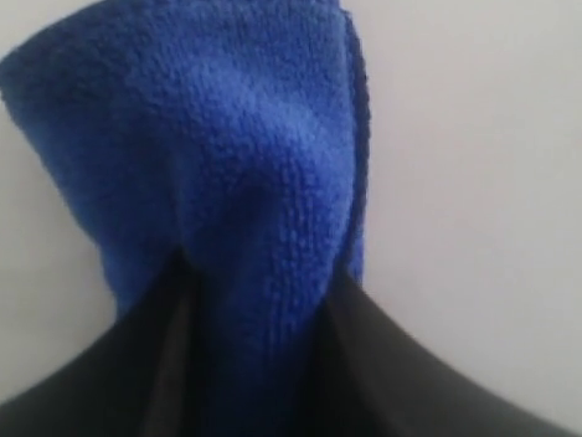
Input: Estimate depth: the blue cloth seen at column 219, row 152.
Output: About 98 millimetres.
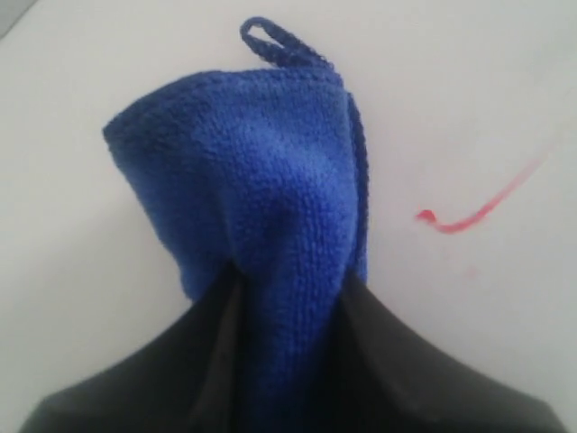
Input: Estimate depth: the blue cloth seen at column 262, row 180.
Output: About 99 millimetres.
